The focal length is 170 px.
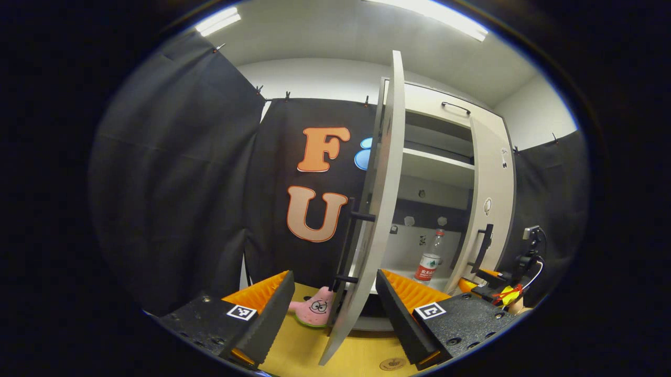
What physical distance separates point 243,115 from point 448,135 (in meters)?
1.027

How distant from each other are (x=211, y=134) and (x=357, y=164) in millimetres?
762

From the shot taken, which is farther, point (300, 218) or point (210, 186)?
point (300, 218)

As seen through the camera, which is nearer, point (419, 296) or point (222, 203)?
point (419, 296)

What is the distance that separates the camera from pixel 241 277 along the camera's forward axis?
0.751 metres

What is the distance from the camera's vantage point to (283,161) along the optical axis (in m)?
0.857

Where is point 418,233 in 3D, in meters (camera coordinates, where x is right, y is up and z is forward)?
(0.350, -0.203, 0.619)

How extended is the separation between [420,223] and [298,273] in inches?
26.68

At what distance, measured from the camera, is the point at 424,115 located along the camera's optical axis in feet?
1.362

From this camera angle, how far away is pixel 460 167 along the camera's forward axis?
39.7cm

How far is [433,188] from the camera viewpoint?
632 millimetres

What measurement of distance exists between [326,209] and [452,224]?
1.984 feet

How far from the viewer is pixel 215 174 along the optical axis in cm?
64.7

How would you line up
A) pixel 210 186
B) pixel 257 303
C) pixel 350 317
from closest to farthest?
pixel 257 303 < pixel 350 317 < pixel 210 186

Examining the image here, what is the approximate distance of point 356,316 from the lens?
147mm

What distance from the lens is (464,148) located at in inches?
20.54

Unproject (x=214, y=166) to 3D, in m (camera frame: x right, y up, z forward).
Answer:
(-0.564, 0.131, 0.638)

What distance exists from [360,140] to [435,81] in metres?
1.502

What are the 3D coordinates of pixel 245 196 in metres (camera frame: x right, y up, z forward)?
(-0.503, -0.032, 0.851)

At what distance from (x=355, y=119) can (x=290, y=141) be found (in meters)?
0.392

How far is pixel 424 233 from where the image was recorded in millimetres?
615

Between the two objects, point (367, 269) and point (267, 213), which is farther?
point (267, 213)

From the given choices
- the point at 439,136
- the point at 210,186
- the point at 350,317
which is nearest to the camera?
the point at 350,317
